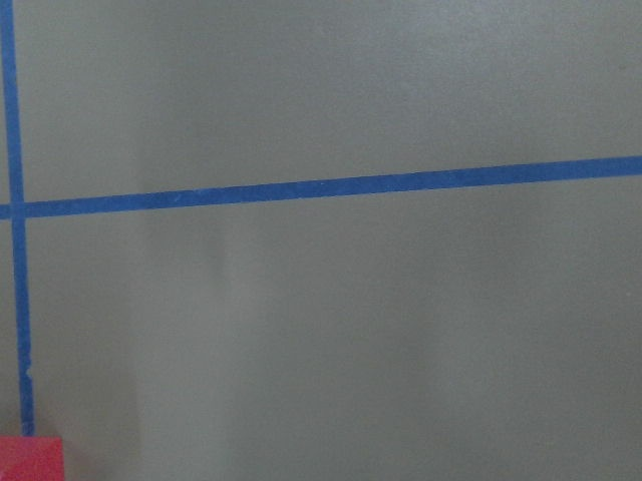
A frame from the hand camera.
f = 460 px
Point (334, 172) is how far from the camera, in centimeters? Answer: Approx. 27.1 cm
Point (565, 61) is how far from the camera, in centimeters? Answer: Approx. 25.1 cm
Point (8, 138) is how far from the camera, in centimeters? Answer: Approx. 30.0 cm
